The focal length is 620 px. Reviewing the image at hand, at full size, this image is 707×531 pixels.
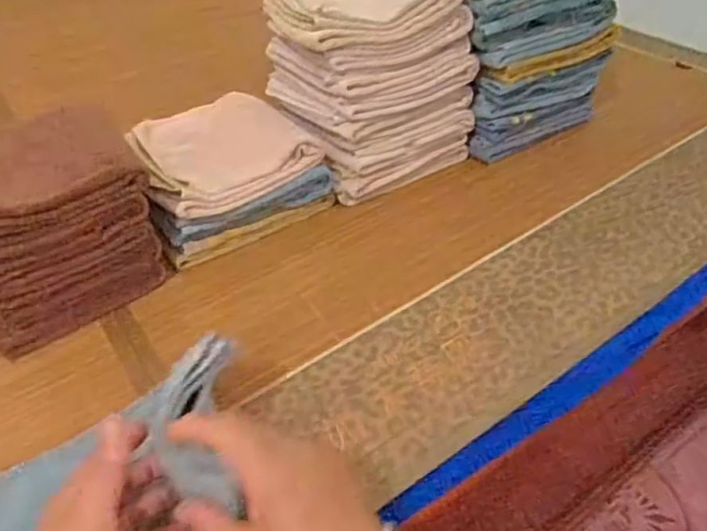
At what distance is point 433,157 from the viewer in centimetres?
68.8

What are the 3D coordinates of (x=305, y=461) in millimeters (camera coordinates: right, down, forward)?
(-26, 105, 341)

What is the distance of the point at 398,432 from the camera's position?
0.49m

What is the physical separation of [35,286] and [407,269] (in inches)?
12.79

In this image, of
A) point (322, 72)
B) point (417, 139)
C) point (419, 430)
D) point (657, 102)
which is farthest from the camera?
point (657, 102)

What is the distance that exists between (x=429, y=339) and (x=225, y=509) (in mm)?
242

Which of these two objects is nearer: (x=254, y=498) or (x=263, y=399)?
(x=254, y=498)

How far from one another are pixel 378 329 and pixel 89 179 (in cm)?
26.5

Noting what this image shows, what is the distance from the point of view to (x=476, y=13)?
621mm

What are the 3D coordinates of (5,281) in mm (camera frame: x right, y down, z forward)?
(-273, 12, 497)

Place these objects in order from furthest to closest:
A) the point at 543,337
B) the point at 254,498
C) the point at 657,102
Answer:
the point at 657,102, the point at 543,337, the point at 254,498

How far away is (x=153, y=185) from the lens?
57.6 centimetres

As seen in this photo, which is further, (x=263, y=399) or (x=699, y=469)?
(x=699, y=469)

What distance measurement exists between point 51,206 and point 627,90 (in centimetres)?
75.5

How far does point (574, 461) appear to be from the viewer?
0.89 metres

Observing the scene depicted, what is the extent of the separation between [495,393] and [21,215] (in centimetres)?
39.4

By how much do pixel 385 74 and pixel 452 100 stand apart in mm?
93

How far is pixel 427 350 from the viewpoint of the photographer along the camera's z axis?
0.53m

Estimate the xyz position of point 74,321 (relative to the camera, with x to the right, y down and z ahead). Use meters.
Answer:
(-0.237, 0.047, 0.537)

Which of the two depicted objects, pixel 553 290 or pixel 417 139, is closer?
pixel 553 290

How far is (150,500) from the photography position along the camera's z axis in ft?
1.34

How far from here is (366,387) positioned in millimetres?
511

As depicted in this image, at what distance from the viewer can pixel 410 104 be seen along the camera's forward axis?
64.7cm
